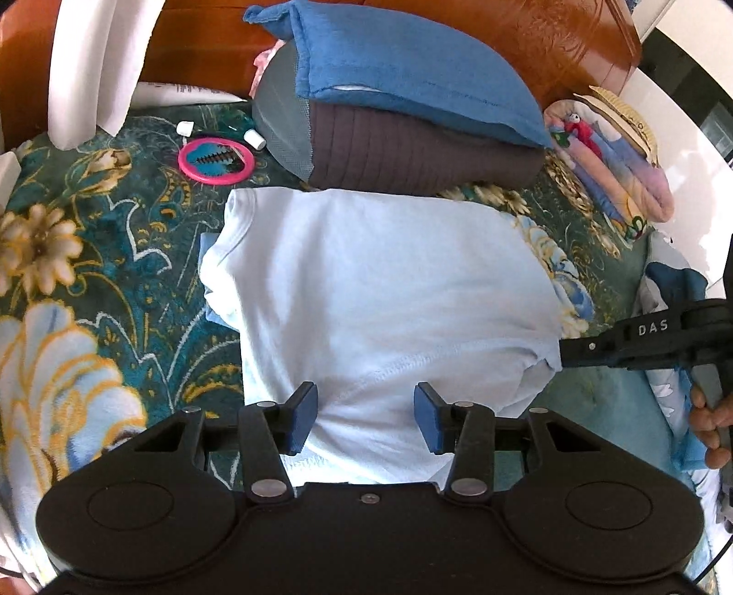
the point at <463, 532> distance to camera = 48mm.
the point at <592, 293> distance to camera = 460mm.
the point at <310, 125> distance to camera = 248mm.
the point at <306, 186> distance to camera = 300mm.
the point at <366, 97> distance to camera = 225mm.
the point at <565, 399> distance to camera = 307mm.
